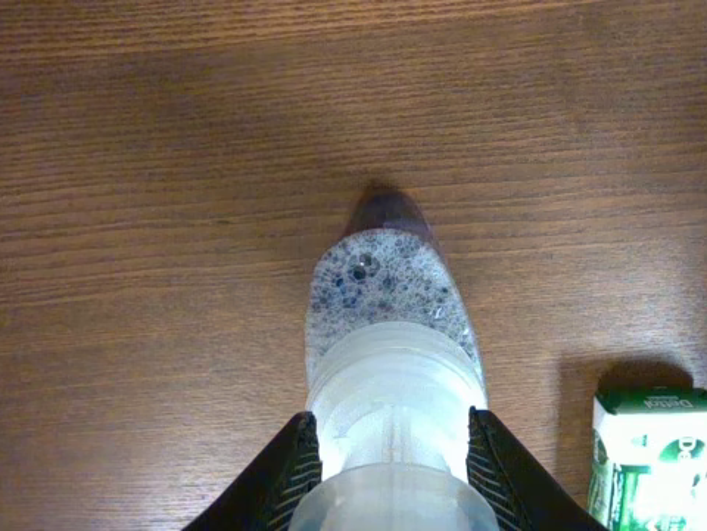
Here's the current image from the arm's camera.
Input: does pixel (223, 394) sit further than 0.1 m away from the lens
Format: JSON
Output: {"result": true}
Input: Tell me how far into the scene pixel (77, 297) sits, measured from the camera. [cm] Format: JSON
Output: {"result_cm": 24.5}
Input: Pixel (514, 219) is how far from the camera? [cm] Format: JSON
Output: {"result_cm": 21.4}
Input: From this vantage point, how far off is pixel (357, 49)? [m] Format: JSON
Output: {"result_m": 0.206}
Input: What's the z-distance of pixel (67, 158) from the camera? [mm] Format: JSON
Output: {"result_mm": 230}
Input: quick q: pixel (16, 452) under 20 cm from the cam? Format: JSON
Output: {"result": false}
